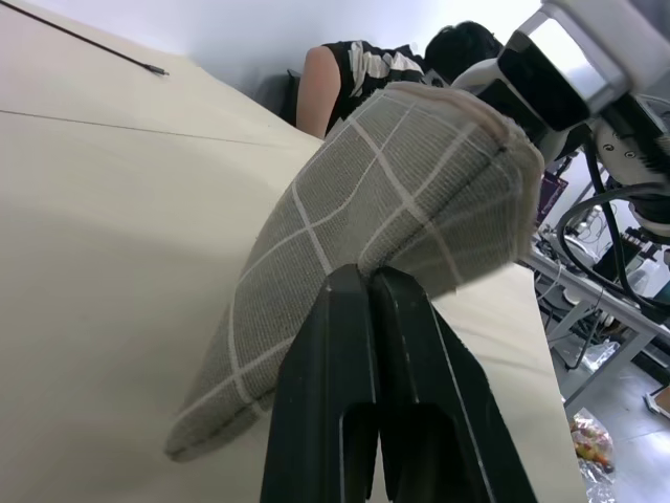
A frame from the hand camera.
Q1. Determine whether the spot at pixel (620, 175) is positioned at a distance of less than 90 millimetres from the camera.
A1. No.

Q2. The grey plaid pouch seen at (358, 259) is how far from the camera?
A2. About 94 millimetres.

Q3. Is it the spot at pixel (481, 85) or the spot at pixel (387, 323) that's farther from the camera?
A3. The spot at pixel (481, 85).

